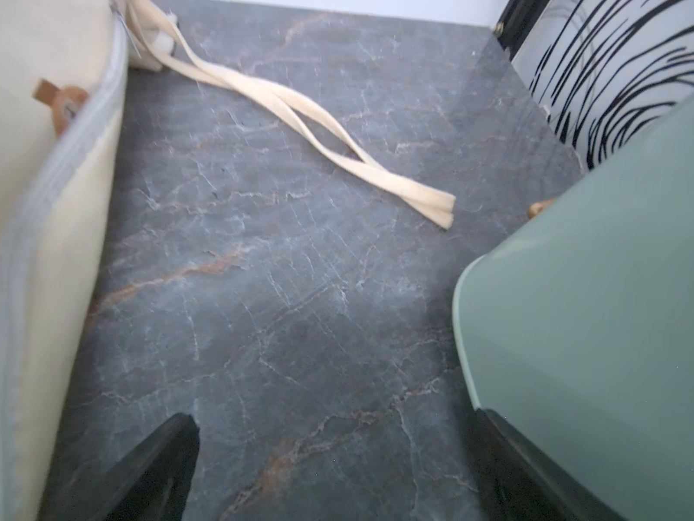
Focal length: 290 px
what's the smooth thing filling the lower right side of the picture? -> a pale green object with rounded corners
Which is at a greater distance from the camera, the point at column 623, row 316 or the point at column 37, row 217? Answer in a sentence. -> Ranking the point at column 623, row 316 and the point at column 37, row 217 by depth, the farther comes out as the point at column 37, row 217.
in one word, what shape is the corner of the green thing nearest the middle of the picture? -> rounded
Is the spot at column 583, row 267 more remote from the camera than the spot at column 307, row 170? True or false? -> false
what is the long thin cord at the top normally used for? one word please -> tying
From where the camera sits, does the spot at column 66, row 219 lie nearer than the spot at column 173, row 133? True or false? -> true
